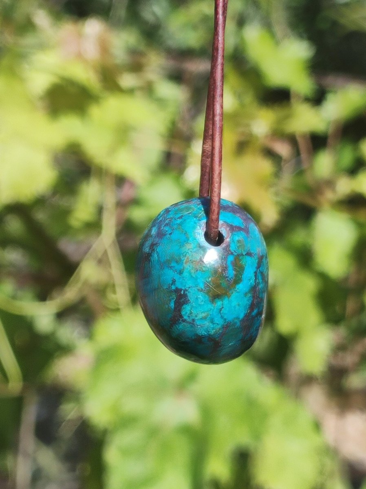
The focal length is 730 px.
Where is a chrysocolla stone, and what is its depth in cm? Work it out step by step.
Pixel: (203, 282)
Endpoints: (190, 200), (215, 362)
Apparent span = √((215 − 190)² + (362 − 200)²) = 164 px
Real span ≈ 3.0 cm
Depth = focal length × real span / apparent span = 730 × 3.0 / 164 = 13.4 cm
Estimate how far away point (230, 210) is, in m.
0.14
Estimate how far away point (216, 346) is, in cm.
13.4
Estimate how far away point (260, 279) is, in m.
0.14
